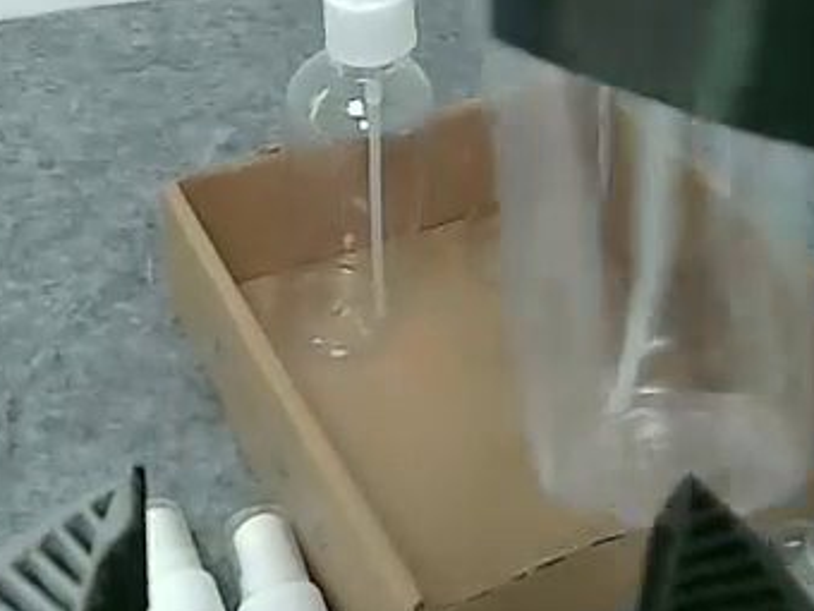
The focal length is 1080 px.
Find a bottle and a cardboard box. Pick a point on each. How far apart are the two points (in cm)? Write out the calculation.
Bottle: at (357, 101), depth ≈ 28.7 cm
Cardboard box: at (448, 566), depth ≈ 29.7 cm
Difference in the image plane ≈ 12.8 cm
Depth difference = 29.7 - 28.7 = 1.0 cm
Distance = √(difference in the image plane² + depth difference²) = √(12.8² + 1.0²) = 12.8 cm
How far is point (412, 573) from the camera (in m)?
0.295
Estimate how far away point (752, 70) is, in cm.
10.2
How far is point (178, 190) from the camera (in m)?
0.323
